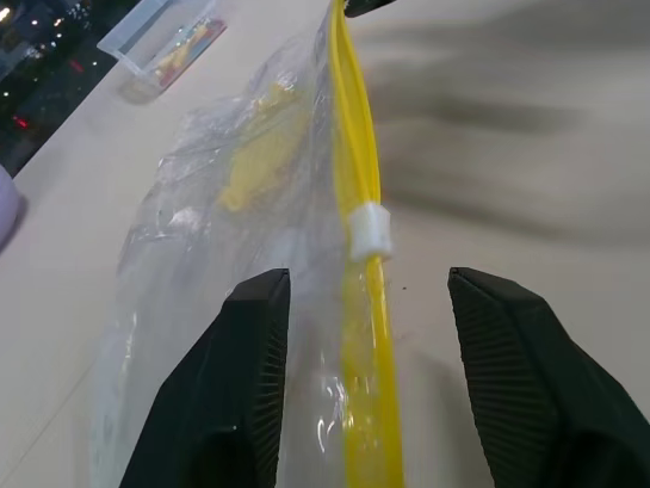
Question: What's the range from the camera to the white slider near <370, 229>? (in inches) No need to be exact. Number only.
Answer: 4

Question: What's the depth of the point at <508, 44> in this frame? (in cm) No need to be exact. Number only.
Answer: 19

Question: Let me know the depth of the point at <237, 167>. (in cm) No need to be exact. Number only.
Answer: 25

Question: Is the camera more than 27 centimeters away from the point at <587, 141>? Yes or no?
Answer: No

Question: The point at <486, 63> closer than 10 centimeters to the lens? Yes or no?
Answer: No

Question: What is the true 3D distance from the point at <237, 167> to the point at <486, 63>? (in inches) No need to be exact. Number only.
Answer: 5

